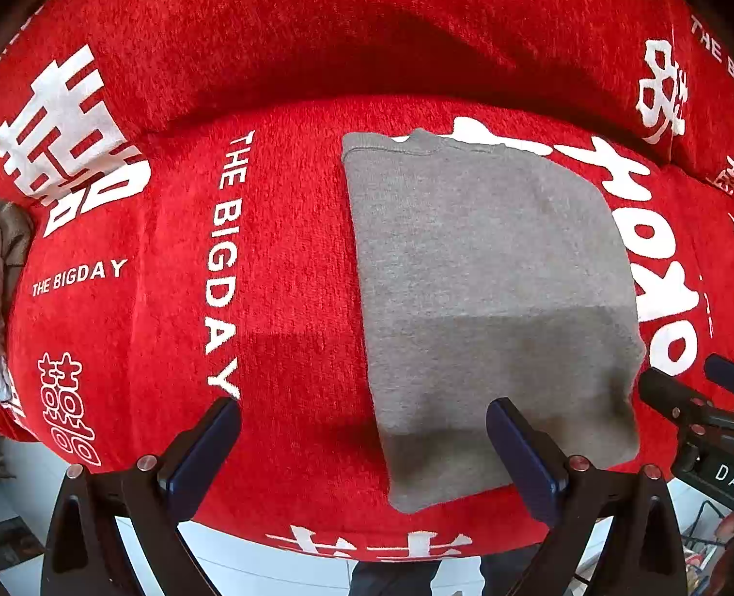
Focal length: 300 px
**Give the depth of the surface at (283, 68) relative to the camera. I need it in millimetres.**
239 mm.

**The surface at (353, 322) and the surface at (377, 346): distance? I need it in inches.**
2.0 in.

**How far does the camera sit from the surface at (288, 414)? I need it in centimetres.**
22.2 cm.

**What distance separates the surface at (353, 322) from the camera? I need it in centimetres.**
23.2 cm.

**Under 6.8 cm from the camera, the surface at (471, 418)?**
No.

